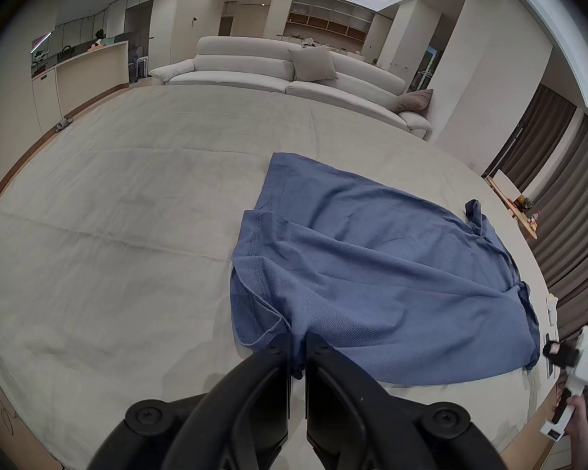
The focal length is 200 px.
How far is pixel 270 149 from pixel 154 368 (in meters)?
0.38

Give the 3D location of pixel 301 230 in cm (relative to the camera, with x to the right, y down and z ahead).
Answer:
(0.8, -0.5, 20.6)

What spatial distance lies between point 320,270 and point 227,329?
100 millimetres

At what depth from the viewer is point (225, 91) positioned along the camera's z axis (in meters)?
0.63

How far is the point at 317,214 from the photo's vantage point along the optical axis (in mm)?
272

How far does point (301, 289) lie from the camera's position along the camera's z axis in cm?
15.0

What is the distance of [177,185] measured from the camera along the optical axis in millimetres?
261

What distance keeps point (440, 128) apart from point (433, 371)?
200.2cm

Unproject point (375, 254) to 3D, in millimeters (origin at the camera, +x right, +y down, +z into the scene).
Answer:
(85, 20, 201)

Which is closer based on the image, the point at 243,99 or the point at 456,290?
the point at 456,290

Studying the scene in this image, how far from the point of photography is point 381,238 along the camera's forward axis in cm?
26.8

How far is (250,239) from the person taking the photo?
0.22m

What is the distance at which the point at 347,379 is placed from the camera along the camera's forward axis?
0.215 ft

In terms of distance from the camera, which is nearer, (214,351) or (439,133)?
(214,351)

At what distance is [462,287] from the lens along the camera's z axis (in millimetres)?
202

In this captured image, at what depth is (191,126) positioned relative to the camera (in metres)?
0.39

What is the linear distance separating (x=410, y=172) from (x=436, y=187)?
0.298 feet

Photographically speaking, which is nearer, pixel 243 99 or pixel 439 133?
pixel 243 99

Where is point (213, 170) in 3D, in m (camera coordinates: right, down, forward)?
(-0.125, -0.101, 0.293)

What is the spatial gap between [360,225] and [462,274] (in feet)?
0.59

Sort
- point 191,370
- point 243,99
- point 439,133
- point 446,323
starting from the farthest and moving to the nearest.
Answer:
point 439,133 > point 243,99 > point 446,323 > point 191,370

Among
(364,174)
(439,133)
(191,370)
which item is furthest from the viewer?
(439,133)

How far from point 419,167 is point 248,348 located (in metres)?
0.62
